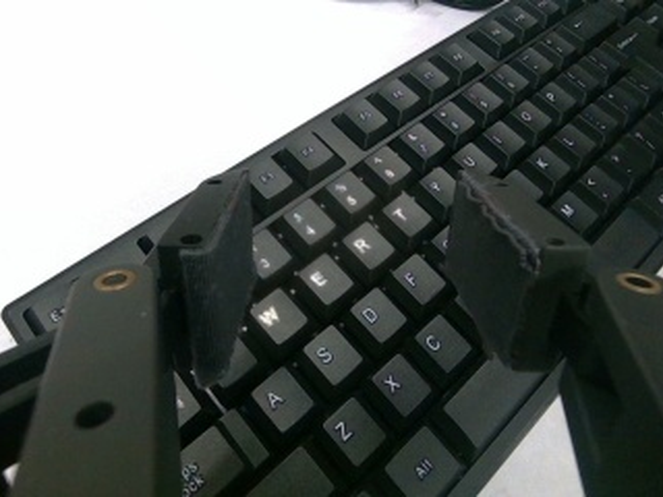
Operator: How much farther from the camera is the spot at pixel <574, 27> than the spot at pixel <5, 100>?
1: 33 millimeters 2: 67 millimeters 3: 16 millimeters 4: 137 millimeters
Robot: 1
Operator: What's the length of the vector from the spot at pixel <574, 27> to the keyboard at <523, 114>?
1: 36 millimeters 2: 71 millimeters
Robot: 2
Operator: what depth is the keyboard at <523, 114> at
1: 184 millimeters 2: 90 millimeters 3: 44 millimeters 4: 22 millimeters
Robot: 1
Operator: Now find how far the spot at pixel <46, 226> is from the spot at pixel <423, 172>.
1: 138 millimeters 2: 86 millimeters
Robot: 1
